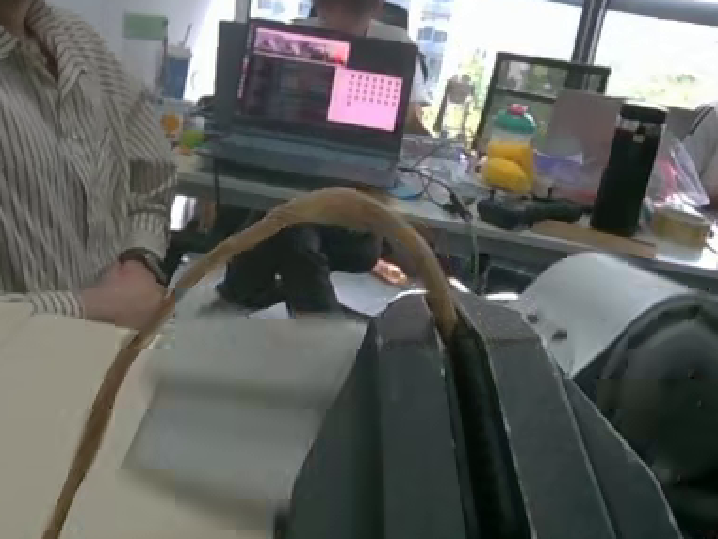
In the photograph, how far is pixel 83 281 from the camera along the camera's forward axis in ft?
3.338

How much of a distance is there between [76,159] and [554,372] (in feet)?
3.247

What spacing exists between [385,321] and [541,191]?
1.336 meters

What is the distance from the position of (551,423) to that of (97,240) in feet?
3.370

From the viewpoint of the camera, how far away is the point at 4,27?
2.891 ft

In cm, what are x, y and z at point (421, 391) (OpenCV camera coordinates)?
(0.6, 1.1, 7.0)

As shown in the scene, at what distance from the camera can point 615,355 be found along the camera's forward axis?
0.680ft

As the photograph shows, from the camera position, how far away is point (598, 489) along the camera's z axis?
63 millimetres

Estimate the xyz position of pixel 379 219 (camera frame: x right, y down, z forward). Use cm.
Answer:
(0.3, -0.6, 9.4)

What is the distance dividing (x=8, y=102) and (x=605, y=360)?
0.853m

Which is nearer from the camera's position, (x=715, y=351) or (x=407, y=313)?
(x=407, y=313)

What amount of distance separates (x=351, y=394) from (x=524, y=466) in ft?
0.064

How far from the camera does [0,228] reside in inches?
35.17

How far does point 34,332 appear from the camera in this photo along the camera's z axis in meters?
0.626

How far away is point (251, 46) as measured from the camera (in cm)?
140.0

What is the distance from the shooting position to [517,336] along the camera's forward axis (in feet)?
0.261

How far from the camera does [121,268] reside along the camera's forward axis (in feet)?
3.463

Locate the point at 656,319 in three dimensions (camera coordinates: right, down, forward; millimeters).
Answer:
(88, 15, 220)

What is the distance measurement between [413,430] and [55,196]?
0.965 m
